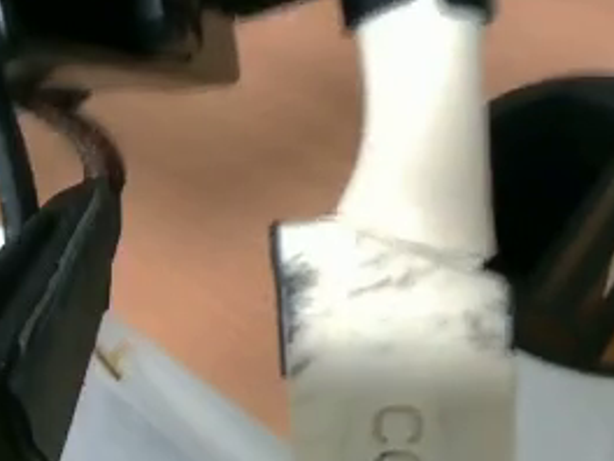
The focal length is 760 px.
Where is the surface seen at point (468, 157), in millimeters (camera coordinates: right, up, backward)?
(33, 15, -151)

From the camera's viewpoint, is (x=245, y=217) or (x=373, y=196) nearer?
(x=373, y=196)

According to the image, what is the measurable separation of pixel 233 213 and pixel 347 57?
0.684ft

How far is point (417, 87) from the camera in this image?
0.148 meters

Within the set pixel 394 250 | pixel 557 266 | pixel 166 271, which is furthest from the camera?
pixel 166 271

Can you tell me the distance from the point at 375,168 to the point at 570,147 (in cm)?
19.9

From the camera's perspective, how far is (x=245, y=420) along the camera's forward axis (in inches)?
19.62

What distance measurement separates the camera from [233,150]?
67.6 centimetres

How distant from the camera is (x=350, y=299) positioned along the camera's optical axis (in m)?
0.149

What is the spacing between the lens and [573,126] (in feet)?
1.050

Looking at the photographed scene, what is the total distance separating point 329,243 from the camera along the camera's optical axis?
0.152m

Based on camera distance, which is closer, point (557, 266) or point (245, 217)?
point (557, 266)

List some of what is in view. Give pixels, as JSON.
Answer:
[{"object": "spatula blade", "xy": [403, 427]}]

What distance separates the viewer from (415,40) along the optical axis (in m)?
0.148

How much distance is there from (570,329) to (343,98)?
1.496ft

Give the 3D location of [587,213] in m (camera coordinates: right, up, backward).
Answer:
(0.112, 0.007, -0.296)

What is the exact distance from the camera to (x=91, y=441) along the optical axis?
1.493 metres

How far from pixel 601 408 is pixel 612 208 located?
8.5cm
